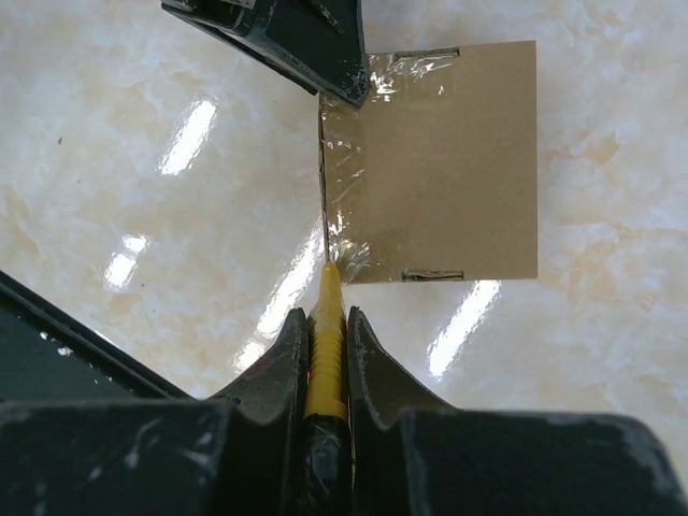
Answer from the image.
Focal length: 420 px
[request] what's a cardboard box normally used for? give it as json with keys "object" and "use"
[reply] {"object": "cardboard box", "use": "storing or shipping things"}
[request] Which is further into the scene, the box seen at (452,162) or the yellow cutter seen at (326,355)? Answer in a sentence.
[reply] Of the box seen at (452,162) and the yellow cutter seen at (326,355), the one sitting further away is the box.
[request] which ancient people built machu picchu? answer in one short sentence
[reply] machu picchu was built by the inca.
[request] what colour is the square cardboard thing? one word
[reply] brown
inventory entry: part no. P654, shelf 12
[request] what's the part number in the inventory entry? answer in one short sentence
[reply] the part number is P654.
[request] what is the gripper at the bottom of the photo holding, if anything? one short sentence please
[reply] it's holding a slim yellow tool with a pointed tip.
